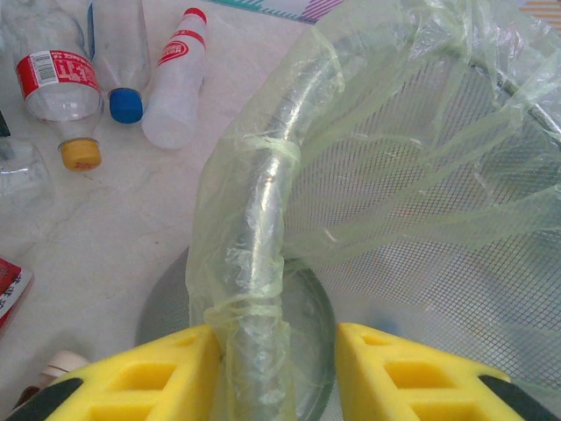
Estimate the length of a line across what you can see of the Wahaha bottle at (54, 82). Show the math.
Actual size ≈ 5.9 cm
Opposite edges: (23, 92), (92, 70)
Apparent size = √((92 − 23)² + (92 − 70)²) = 72 px
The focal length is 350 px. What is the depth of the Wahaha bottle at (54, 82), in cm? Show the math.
Distance = focal length × actual size ÷ apparent size = 350 × 5.9 ÷ 72 = 28.7 cm
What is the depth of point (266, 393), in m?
0.069
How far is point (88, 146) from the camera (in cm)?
29.6
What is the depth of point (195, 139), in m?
0.403
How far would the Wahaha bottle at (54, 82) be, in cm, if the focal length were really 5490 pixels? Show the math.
Distance = focal length × actual size ÷ apparent size = 5490 × 5.9 ÷ 72 = 449.9 cm
